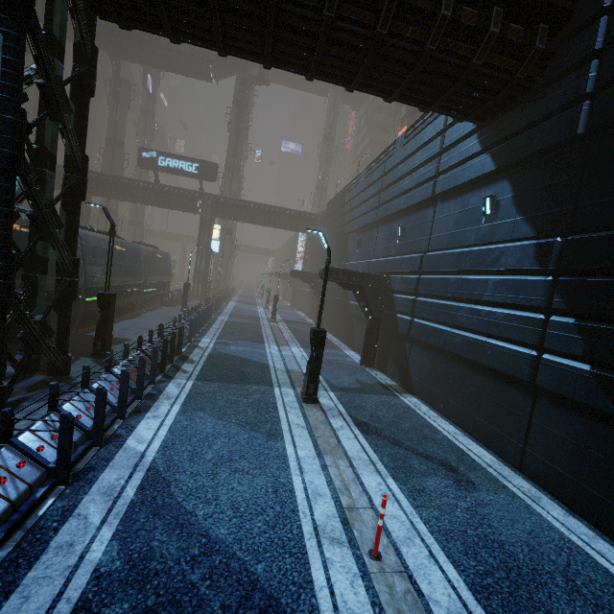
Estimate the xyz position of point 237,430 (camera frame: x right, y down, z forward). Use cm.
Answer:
(-177, 314, 782)

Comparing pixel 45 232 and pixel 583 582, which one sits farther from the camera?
pixel 45 232

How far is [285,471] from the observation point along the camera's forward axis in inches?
253

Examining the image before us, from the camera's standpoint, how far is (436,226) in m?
12.8

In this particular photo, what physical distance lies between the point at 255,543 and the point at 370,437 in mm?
4614

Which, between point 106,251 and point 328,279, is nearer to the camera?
point 328,279

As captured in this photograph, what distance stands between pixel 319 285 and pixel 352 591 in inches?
957

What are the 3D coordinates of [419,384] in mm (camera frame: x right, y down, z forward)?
(4590, 3145, 12500)

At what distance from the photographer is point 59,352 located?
9008 millimetres

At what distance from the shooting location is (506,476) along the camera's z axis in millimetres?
7516

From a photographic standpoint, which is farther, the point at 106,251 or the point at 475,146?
the point at 106,251

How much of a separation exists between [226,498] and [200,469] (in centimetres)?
98

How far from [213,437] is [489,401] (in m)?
7.75

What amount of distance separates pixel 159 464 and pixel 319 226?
32.1 metres

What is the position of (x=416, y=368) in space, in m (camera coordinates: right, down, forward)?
(4.60, 2.59, 12.84)

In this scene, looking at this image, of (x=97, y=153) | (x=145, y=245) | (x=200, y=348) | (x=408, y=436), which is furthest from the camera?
(x=97, y=153)

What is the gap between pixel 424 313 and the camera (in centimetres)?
1244

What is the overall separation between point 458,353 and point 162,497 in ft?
30.0

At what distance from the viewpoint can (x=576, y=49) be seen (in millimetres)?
7523

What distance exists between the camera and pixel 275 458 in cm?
686

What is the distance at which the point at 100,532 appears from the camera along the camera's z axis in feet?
14.4

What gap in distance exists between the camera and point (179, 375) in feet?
36.3

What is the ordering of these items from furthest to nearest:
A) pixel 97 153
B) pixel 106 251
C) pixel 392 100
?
pixel 97 153, pixel 106 251, pixel 392 100
